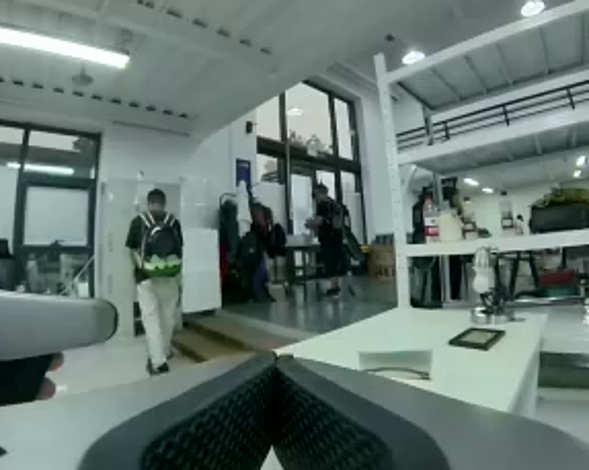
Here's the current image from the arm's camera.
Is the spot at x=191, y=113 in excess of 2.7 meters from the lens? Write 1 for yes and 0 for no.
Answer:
1
